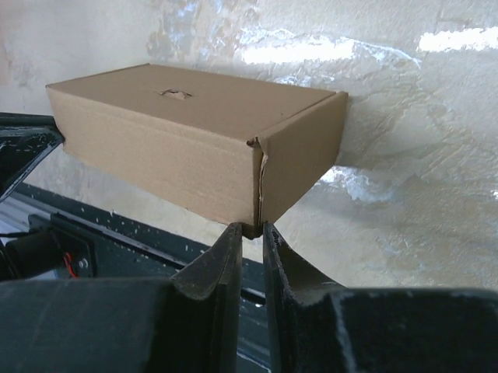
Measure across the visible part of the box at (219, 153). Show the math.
True size ≈ 19.0 cm
Edge pixels: (60, 130), (327, 169)
Size in the image = √((327 - 60)² + (169 - 130)²) = 270 px
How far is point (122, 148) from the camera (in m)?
0.178
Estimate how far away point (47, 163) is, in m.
0.467
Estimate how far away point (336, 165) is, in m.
0.208
